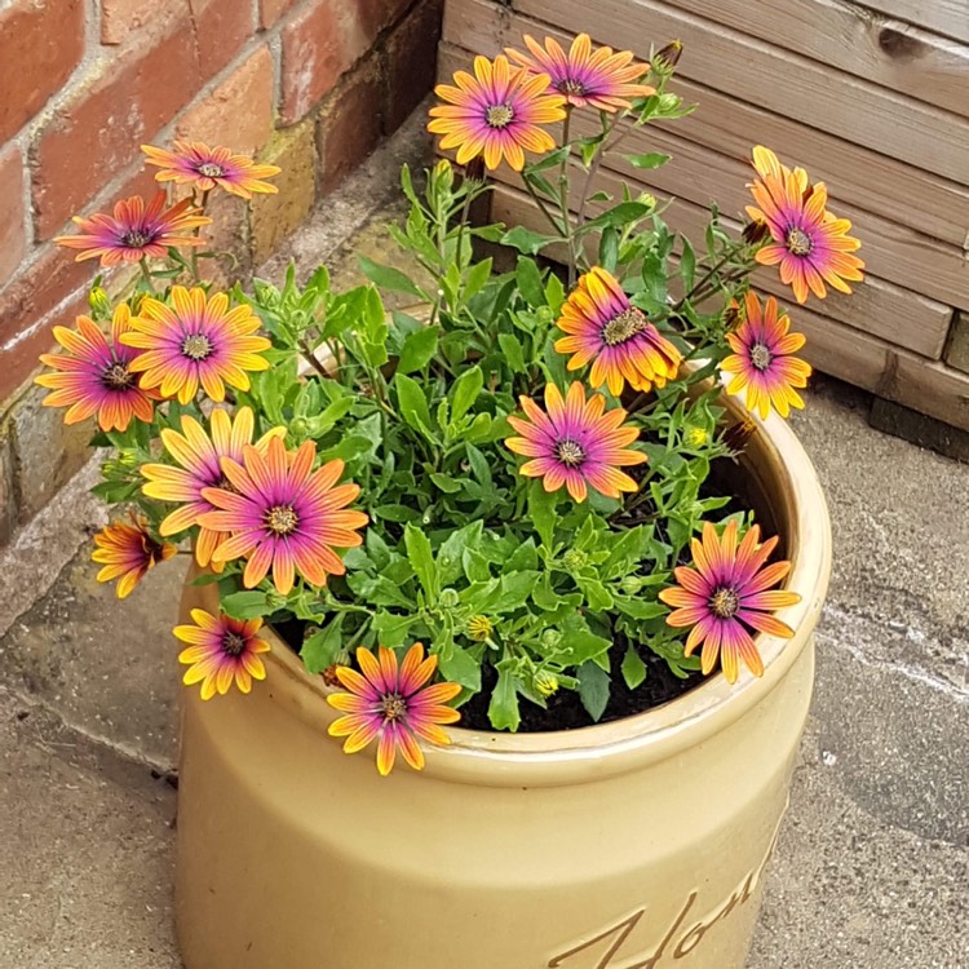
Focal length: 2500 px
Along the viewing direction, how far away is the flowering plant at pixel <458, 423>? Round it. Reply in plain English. In this image, the depth of the flowering plant at pixel <458, 423> is roughly 100 centimetres.
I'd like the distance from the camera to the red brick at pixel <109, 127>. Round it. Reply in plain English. The red brick at pixel <109, 127> is at a depth of 130 centimetres.
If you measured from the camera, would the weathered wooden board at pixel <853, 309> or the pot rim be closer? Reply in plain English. Of the two, the weathered wooden board at pixel <853, 309> and the pot rim, the one nearest the camera is the pot rim.
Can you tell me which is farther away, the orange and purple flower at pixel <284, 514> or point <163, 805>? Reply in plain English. Of the orange and purple flower at pixel <284, 514> and point <163, 805>, the more remote from the camera is point <163, 805>.
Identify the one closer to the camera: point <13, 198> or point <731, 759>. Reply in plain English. Of point <13, 198> and point <731, 759>, the one in front from the camera's view is point <731, 759>.
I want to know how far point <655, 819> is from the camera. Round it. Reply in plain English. The camera is separated from point <655, 819> by 102 centimetres.
